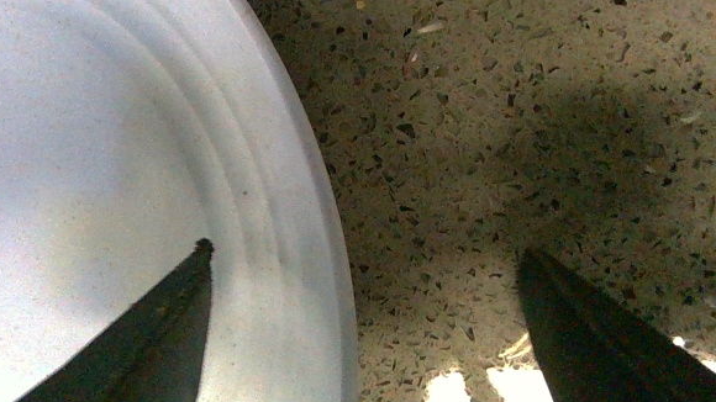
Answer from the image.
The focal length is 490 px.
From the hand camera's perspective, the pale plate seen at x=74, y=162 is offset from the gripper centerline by 0.4 inches up.
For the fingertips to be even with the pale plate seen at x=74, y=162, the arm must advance 0.9 inches.
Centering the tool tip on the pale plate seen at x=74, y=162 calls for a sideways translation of 2.6 inches left.
